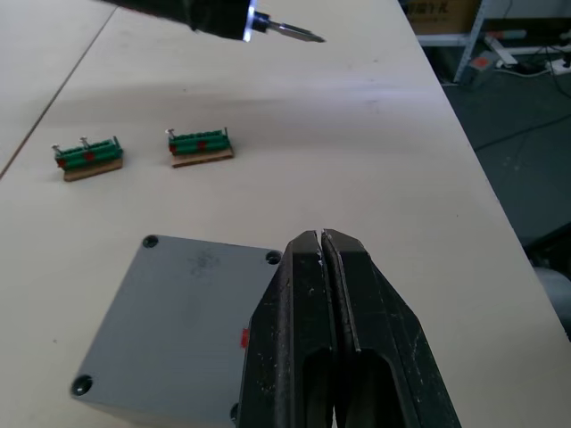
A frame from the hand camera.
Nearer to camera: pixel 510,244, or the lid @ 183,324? the lid @ 183,324
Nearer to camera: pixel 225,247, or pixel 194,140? pixel 225,247
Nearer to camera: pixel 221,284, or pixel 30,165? pixel 221,284
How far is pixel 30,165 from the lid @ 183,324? roughly 9.3 inches
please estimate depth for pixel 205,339 roughly 5.5 inches
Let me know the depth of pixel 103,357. roughly 5.4 inches
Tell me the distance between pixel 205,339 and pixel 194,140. roughly 7.0 inches
